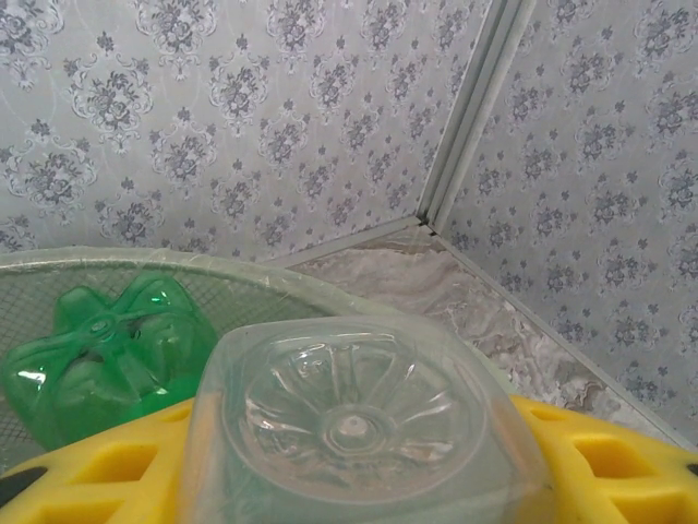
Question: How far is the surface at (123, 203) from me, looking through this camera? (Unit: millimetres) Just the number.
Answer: 424

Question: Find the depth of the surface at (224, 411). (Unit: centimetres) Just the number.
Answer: 7.5

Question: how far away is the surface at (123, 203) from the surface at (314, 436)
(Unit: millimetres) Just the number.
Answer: 424

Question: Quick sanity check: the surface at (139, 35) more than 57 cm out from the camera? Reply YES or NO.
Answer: NO

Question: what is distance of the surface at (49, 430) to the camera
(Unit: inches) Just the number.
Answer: 4.6

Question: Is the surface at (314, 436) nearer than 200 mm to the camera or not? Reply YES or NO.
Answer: YES

